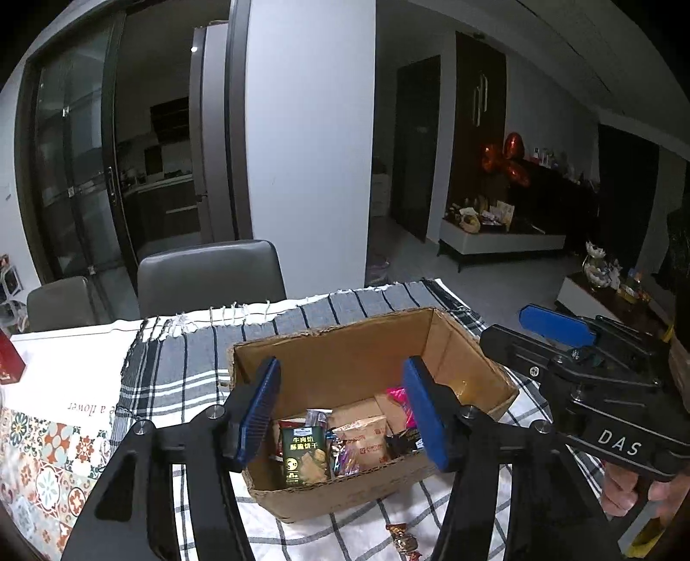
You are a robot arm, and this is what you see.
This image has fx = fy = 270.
the point at column 528, row 424 observed depth (inches)	11.5
lens-to-point at column 511, row 388 distance (inches)	7.5
camera-to-point at column 490, row 394 distance (inches)	8.6
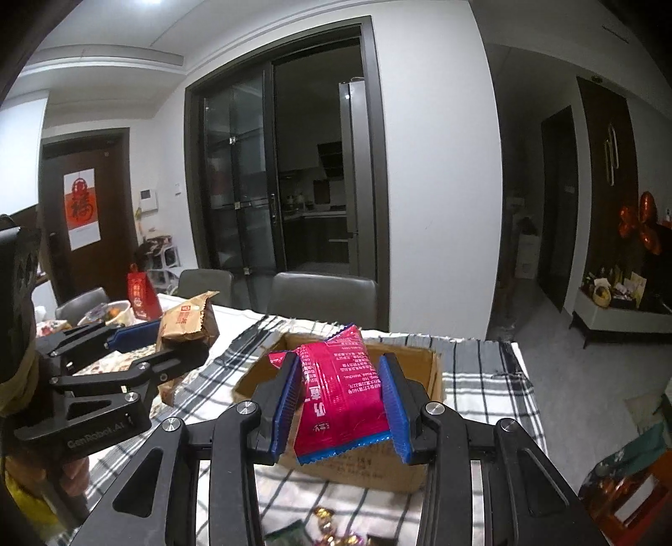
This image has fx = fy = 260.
the point at column 422, row 445 observed depth (inches)	2.5
lens-to-point at column 353, row 79 distance (inches)	50.0
camera-to-point at column 131, row 188 distance (inches)	64.2
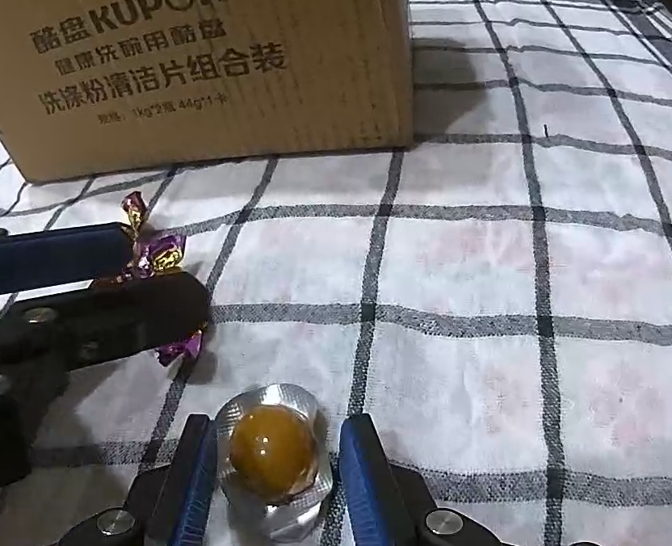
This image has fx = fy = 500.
the point at column 388, row 341 observed depth (inches)	6.2
lens-to-point at column 23, row 190 distance (inches)	10.6
camera-to-point at column 228, row 466 distance (inches)	4.9
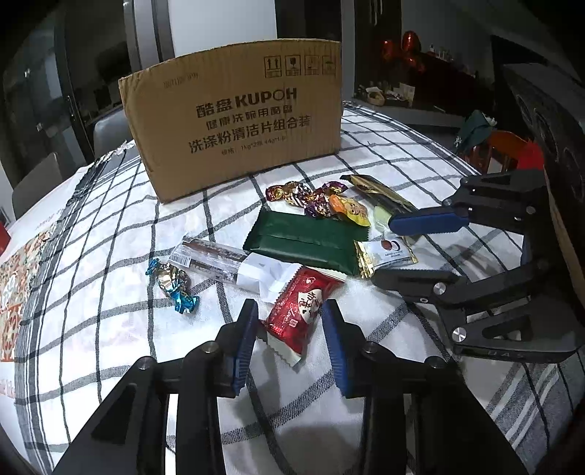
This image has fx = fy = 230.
the point at column 469, row 342 observed depth (inches)	2.6
lens-to-point at column 208, row 277 distance (inches)	6.2
camera-to-point at column 331, row 146 distance (inches)	10.3
